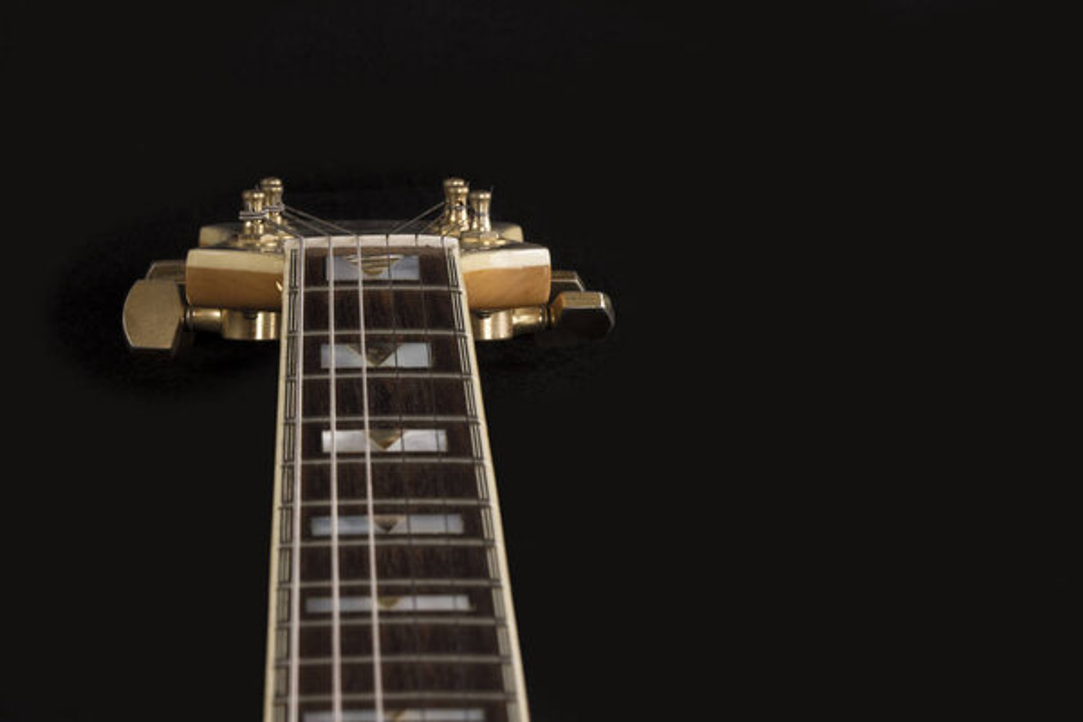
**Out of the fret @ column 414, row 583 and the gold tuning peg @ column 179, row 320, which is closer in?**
the fret

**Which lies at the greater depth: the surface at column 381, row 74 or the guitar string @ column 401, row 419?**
the surface at column 381, row 74

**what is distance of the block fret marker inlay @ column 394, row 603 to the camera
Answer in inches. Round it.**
24 in

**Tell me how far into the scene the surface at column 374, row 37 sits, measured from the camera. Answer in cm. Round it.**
85 cm

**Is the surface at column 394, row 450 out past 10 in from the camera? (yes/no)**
yes

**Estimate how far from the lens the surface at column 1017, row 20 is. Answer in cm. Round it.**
87 cm

